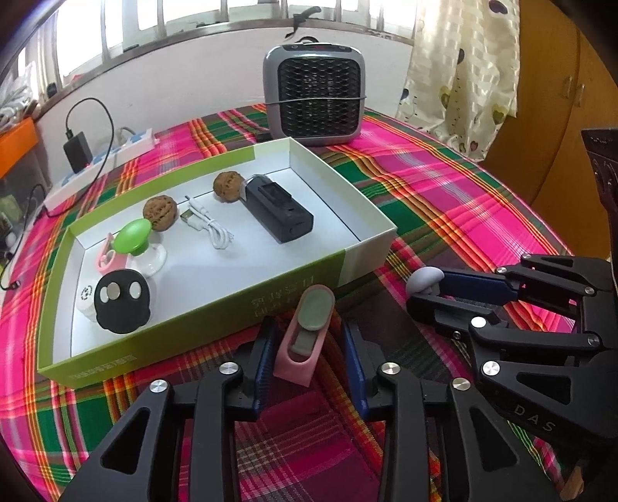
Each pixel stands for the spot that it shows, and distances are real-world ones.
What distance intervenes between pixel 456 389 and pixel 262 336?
8.0 centimetres

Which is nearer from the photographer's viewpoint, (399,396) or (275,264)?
(399,396)

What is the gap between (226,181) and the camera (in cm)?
17.7

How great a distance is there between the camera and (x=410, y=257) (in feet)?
0.525

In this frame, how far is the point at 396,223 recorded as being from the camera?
0.596ft

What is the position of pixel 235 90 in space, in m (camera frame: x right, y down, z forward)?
(-0.165, -0.391, 0.418)

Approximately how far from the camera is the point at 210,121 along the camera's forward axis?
0.371 m

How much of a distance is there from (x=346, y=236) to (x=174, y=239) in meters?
0.133

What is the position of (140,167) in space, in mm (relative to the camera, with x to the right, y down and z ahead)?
(-242, -138, 260)

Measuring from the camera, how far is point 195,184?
18.9 cm

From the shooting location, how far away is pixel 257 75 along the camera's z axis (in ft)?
1.338

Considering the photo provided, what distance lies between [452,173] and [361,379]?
0.285 metres

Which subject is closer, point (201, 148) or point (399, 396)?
point (399, 396)

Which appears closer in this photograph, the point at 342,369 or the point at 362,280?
the point at 342,369

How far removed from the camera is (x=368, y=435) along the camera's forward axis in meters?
0.091

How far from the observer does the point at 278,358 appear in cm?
9.9

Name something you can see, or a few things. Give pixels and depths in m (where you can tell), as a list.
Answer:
- black charger (78,152)
- white cable (209,230)
- curtain (464,70)
- green-and-white box (209,321): 0.101 m
- black disc (122,301): 0.109 m
- grey fan heater (315,100): 0.217 m

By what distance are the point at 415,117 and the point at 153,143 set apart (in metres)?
0.717
